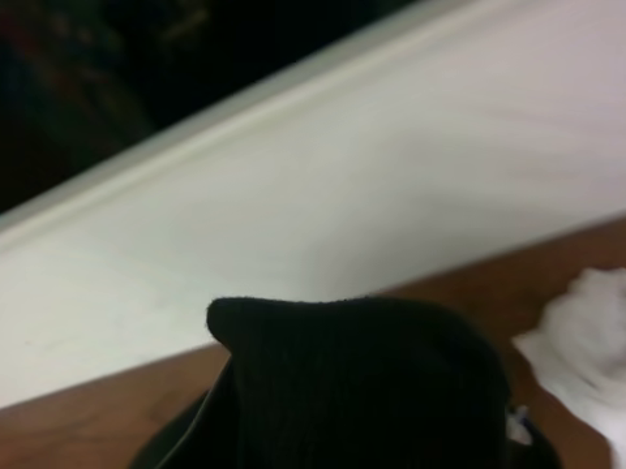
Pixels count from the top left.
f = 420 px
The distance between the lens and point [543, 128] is 50.0 cm.
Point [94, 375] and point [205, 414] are 89.0 cm apart.
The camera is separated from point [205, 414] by 6.9 cm.
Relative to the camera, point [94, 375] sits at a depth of 81.0 cm.
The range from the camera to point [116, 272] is 60.0 cm.
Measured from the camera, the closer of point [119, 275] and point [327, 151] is point [327, 151].
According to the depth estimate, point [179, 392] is 71.9 cm from the camera.
